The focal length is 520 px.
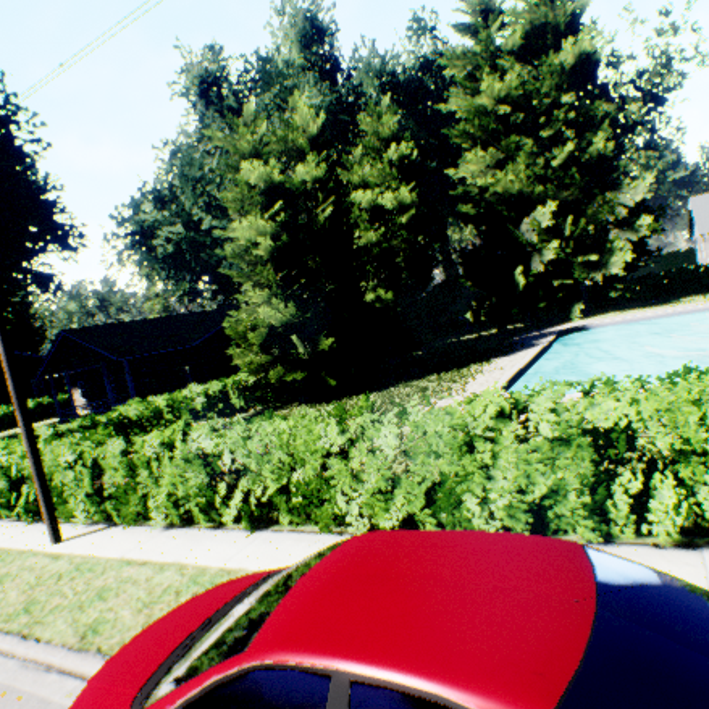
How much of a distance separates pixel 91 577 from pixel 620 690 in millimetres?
7873

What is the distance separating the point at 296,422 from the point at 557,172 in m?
32.8

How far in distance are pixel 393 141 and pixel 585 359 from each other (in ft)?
59.3

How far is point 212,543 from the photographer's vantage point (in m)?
8.13

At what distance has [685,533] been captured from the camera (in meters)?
5.91

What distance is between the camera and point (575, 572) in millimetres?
2711

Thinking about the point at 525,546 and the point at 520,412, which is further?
the point at 520,412

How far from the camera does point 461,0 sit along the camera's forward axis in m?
37.5

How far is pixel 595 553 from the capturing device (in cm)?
297

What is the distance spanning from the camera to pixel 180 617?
13.5 ft

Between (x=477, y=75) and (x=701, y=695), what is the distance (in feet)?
132

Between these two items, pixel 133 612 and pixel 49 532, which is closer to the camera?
pixel 133 612

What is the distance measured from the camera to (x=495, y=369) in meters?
21.0

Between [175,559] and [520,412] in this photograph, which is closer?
[520,412]

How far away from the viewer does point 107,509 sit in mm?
10434

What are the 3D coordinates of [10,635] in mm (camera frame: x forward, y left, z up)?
(6359, 4362, -3566)

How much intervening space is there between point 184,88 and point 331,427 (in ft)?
150

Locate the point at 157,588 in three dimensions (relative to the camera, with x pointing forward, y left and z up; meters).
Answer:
(6.88, 2.68, -3.19)

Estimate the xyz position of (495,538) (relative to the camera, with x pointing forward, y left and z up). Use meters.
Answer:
(3.17, -0.86, -1.14)

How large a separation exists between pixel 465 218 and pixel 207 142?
2182 cm

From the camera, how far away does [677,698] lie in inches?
80.7

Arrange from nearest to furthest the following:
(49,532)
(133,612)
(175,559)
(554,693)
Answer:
1. (554,693)
2. (133,612)
3. (175,559)
4. (49,532)

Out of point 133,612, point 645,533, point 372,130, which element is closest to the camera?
point 645,533
